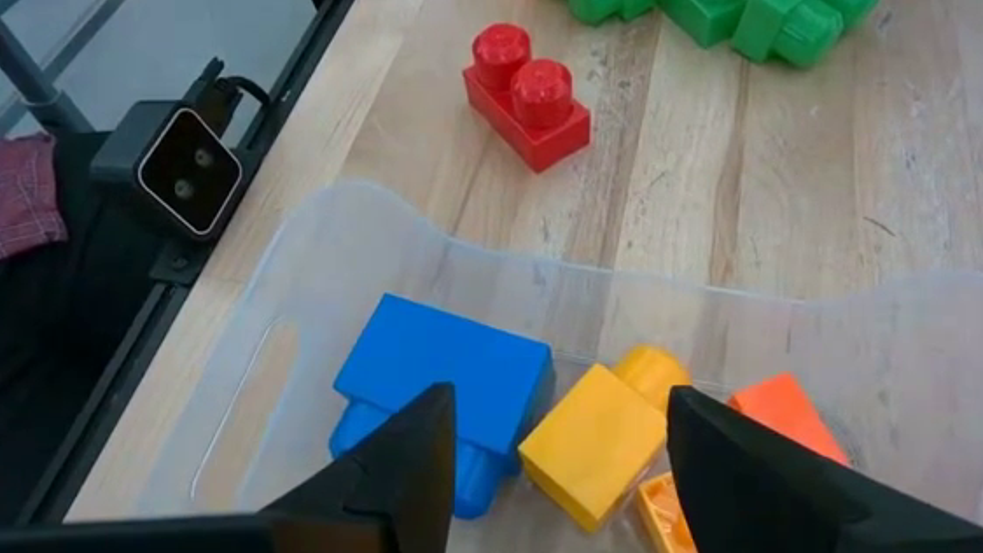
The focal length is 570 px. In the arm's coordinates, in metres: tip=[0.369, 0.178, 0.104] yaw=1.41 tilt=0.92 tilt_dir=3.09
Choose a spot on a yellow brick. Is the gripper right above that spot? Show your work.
Yellow brick: at (609, 429)
Spot straight below the gripper: (582, 488)
Error right in the image ≈ 0.009 m
Error up in the image ≈ 0.017 m
Image right, in the arm's axes = (cos(yaw), sin(yaw)) = (cos(1.41), sin(1.41)) = (0.160, 0.987)
Image up, in the arm's axes = (-sin(yaw), cos(yaw)) = (-0.987, 0.160)
Move = error right × image right + error up × image up = 0.009 × (0.160, 0.987) + 0.017 × (-0.987, 0.160) = (-0.015, 0.012) m
Goal = tip + move = (0.369, 0.178) + (-0.015, 0.012) = (0.354, 0.190) m
Length of the move = √((-0.015)² + 0.012²) = 0.019 m
Lined up (within 0.02 m)? 0.019 < 0.02, so yes
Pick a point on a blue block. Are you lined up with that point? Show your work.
Blue block: at (439, 354)
Spot straight below the gripper: (582, 488)
Error right in the image ≈ -0.044 m
Error up in the image ≈ 0.044 m
Image right, in the arm's axes = (cos(yaw), sin(yaw)) = (cos(1.41), sin(1.41)) = (0.160, 0.987)
Image up, in the arm's axes = (-sin(yaw), cos(yaw)) = (-0.987, 0.160)
Move = error right × image right + error up × image up = -0.044 × (0.160, 0.987) + 0.044 × (-0.987, 0.160) = (-0.050, -0.036) m
Goal = tip + move = (0.369, 0.178) + (-0.050, -0.036) = (0.319, 0.142) m
Length of the move = √((-0.050)² + (-0.036)²) = 0.062 m
Lined up (within 0.02 m)? 0.062 ≥ 0.02, so no
